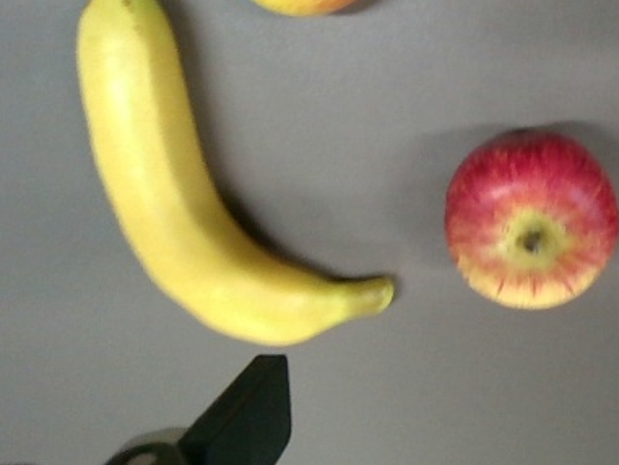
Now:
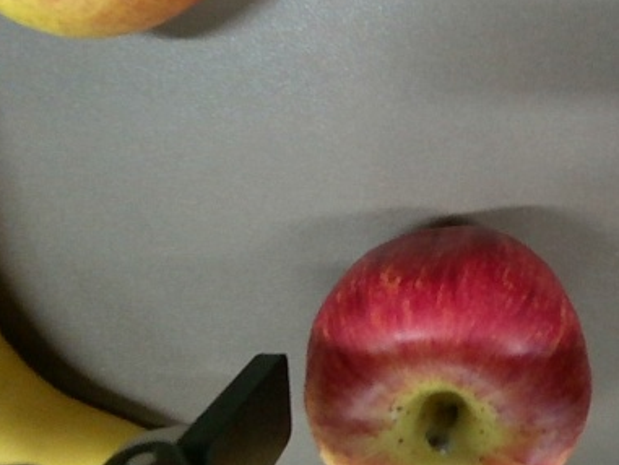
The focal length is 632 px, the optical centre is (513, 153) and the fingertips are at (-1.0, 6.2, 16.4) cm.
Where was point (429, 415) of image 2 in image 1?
[525, 233]
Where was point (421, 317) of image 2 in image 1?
[522, 173]
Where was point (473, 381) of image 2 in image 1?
[551, 210]
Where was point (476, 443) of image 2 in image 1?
[553, 249]
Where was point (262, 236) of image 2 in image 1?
[398, 145]
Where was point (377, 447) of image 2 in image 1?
[495, 252]
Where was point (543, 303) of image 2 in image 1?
[590, 167]
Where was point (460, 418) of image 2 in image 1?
[543, 235]
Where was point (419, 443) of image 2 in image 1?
[520, 249]
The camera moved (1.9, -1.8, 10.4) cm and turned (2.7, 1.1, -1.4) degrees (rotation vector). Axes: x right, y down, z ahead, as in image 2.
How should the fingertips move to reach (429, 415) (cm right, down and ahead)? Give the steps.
In image 1: (525, 233)
Lens distortion: small
Without the rotation = (525, 233) rotated by (-2.7, -1.1, 1.4) degrees = (511, 264)
Parallax in y = 264 - 415 = -151 px
Pixels from centre = 264 - 153 = 111 px
Depth = (focal length * move down - pixels from centre * move ahead) / parallax = (632 * (-1.8) - 111 * 10.4) / (-151) = (-1137.6 - 1154.4) / (-151) = -2292 / (-151) = 15.2 cm
Right of the camera = (x - centre x) * depth / focal length = (429 - 513) * 15.2 / 632 = -2.0 cm
Down from the camera = (y - centre y) * depth / focal length = (415 - 153) * 15.2 / 632 = 6.3 cm
From the fingertips = (right, down, depth) - fingertips = (-2.0, 6.3, 15.2) - (-1.0, 6.2, 16.4) = (-1.0, 0.1, -1.2) cm
Between the fingers? yes
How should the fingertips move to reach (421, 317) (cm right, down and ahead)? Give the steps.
In image 1: (522, 173)
Lens distortion: small
Without the rotation = (522, 173) rotated by (-2.7, -1.1, 1.4) degrees = (509, 203)
Parallax in y = 203 - 317 = -114 px
Pixels from centre = 203 - 153 = 50 px
Depth = (focal length * move down - pixels from centre * move ahead) / parallax = (632 * (-1.8) - 50 * 10.4) / (-114) = (-1137.6 - 520) / (-114) = -1657.6 / (-114) = 14.5 cm
Right of the camera = (x - centre x) * depth / focal length = (421 - 513) * 14.5 / 632 = -2.1 cm
Down from the camera = (y - centre y) * depth / focal length = (317 - 153) * 14.5 / 632 = 3.8 cm
From the fingertips = (right, down, depth) - fingertips = (-2.1, 3.8, 14.5) - (-1.0, 6.2, 16.4) = (-1.1, -2.4, -1.9) cm
Between the fingers? no
